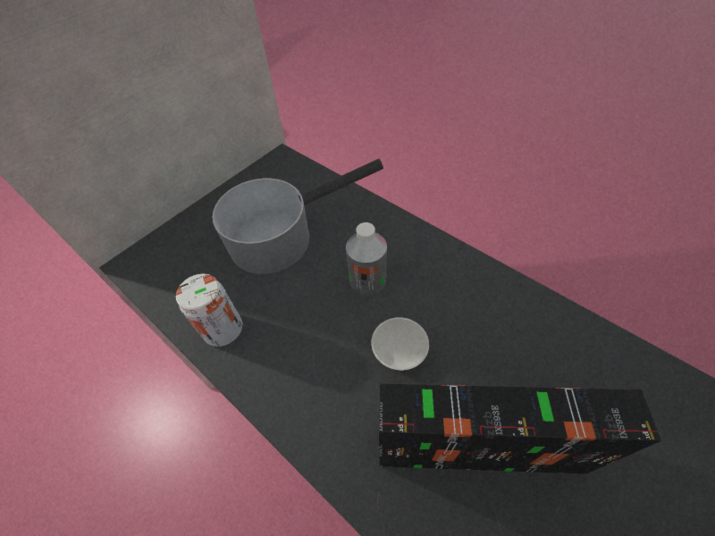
Which is the more distant of the bowl at (399, 343) and the pot at (270, 218)? Answer: The pot.
Estimate, in the real 3D scene, the distance from the jar at (209, 309) to the bottle at (366, 260). Answer: 25.5 cm.
quick check: the bottle at (366, 260) or the spot at (600, 448) closer to cam? Answer: The spot at (600, 448).
Is the camera closer to the jar at (209, 309) than to the spot at (617, 194)? Answer: Yep.
Say which is nearer to the lens: the spot at (245, 226) or the spot at (512, 163). Answer: The spot at (245, 226).
Depth to the spot at (297, 252), please. Answer: 77.1 cm.
